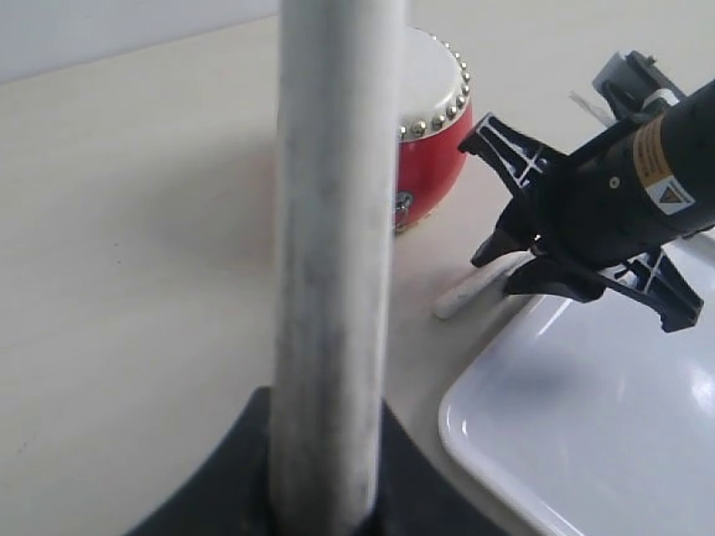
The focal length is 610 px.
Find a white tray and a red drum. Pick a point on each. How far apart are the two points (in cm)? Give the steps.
White tray: pixel (581, 417), depth ≈ 36.2 cm
Red drum: pixel (435, 83), depth ≈ 38.5 cm
Offset in the image plane ≈ 22.0 cm
Depth offset = 38.5 - 36.2 = 2.3 cm
Distance = √(offset in the image plane² + depth offset²) = √(22.0² + 2.3²) = 22.1 cm
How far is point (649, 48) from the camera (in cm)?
57.3
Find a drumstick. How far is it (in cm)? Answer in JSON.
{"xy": [455, 297], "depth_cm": 41.2}
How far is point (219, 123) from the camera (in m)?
0.527
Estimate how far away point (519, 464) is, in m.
0.347
